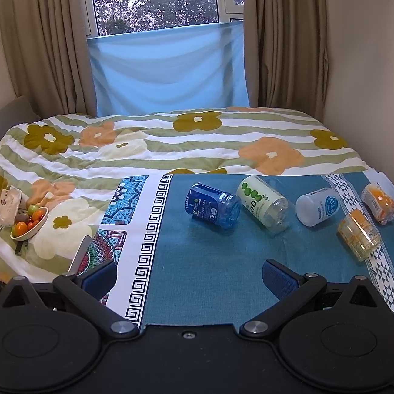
Tell me how wide the blue cup at [213, 205] is. Use a full sentence.
The blue cup at [213, 205] measures 5.9cm across.
What depth does the camera see the flowered quilt at [164, 142] at? Use a full sentence.
Relative to the camera, the flowered quilt at [164, 142] sits at a depth of 103.5cm.
Need to know how long the blue cup at [213, 205] is before moving on. Use a full sentence.
At its longest, the blue cup at [213, 205] measures roughly 10.1cm.
I want to know how far the flowered quilt at [164, 142] is from the orange cup at [380, 198]. Use a full sentence.
The Euclidean distance from the flowered quilt at [164, 142] to the orange cup at [380, 198] measures 91.0cm.
